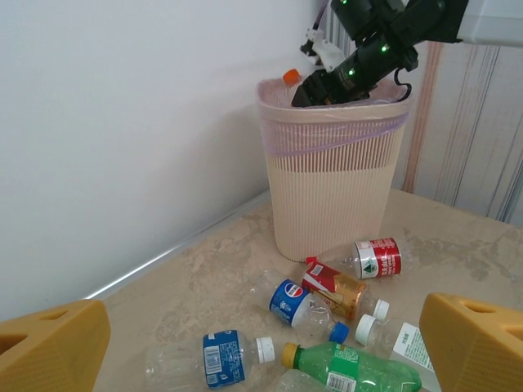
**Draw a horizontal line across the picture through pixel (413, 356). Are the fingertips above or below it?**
above

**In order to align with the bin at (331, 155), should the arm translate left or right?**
right

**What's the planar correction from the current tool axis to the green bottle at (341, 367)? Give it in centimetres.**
right by 9.5, down by 27.0

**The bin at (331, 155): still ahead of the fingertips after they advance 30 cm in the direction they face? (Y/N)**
Y

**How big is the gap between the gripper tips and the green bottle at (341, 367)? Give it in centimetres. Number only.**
33.4

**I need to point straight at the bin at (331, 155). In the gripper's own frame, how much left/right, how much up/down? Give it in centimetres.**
right by 10.4, down by 8.4

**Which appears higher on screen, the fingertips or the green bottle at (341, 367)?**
the fingertips

